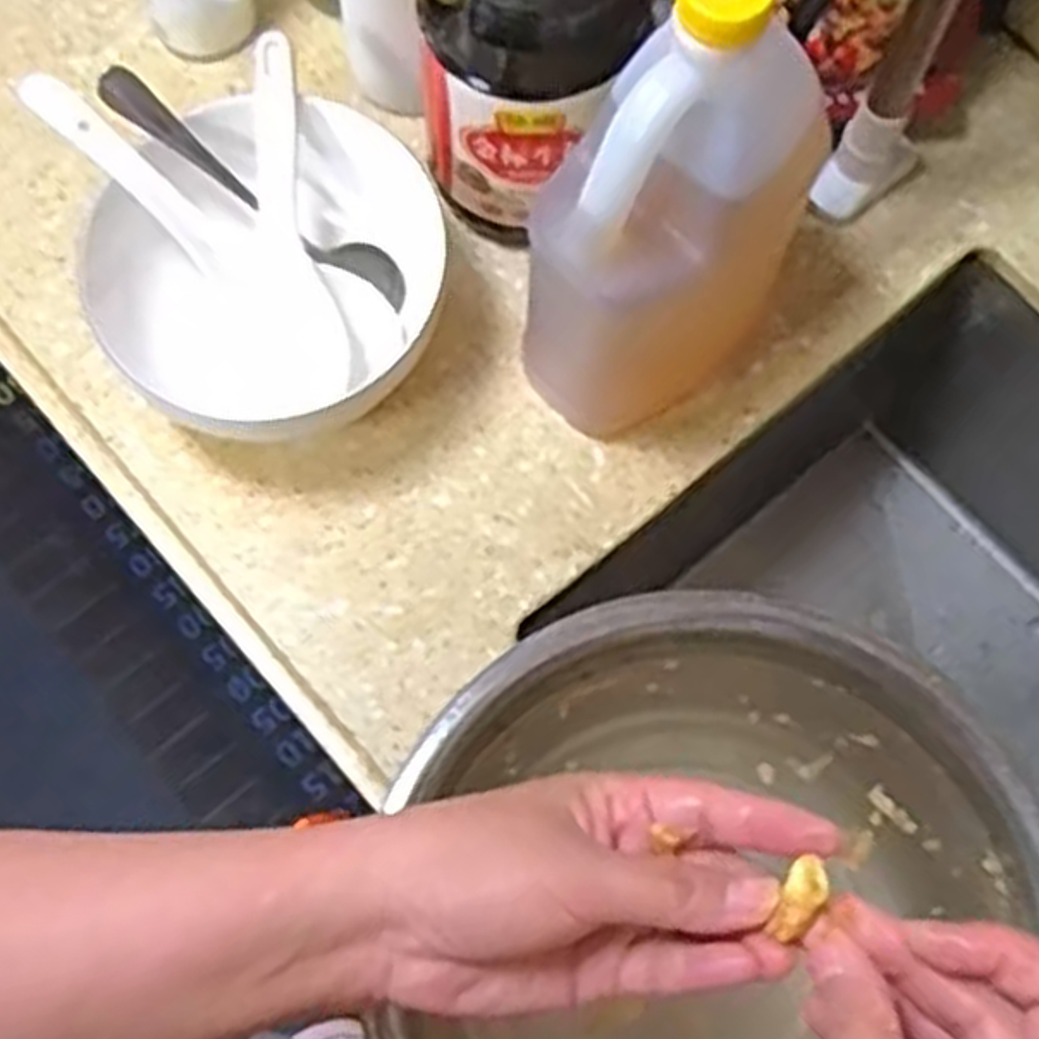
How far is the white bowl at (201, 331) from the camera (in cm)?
65.6
